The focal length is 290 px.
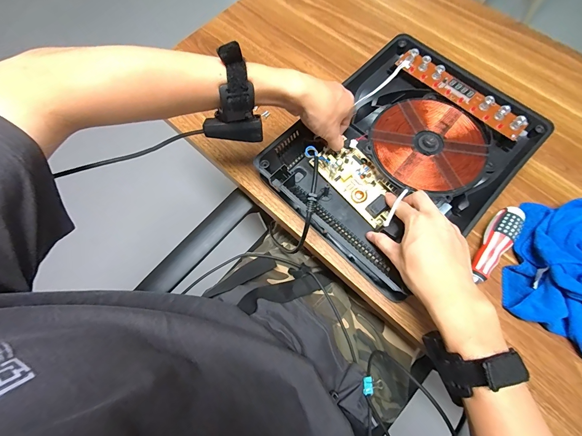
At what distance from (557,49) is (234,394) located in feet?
2.58

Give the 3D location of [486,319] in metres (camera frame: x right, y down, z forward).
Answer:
(0.179, 0.092, 0.267)

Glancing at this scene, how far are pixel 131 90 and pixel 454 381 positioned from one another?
1.267 ft

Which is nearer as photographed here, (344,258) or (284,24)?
(344,258)

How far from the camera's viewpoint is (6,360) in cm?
18.9

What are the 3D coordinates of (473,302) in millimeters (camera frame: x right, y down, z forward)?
(171, 79, 274)

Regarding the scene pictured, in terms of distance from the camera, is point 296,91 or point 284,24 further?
point 284,24

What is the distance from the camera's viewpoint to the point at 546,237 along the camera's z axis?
1.274 feet

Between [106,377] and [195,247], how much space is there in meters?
0.31

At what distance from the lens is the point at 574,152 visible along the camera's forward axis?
1.539ft

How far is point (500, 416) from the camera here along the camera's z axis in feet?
0.75

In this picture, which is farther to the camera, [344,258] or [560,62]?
[560,62]

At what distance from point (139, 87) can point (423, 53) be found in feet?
1.34

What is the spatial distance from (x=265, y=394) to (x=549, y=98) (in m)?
0.65

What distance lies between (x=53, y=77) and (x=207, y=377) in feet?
1.01

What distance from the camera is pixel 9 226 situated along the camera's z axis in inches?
9.08

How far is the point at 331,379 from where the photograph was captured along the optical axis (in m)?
0.43

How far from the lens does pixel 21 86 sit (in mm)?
238

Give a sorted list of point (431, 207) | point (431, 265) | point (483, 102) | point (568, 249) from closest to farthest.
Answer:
point (431, 265) → point (431, 207) → point (568, 249) → point (483, 102)

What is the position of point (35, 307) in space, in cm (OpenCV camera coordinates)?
(-20.0, 7.1, 22.8)

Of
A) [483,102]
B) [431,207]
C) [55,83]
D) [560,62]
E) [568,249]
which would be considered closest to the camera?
[55,83]

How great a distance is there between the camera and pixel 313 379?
37.8 cm

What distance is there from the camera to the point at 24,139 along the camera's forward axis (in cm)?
23.4
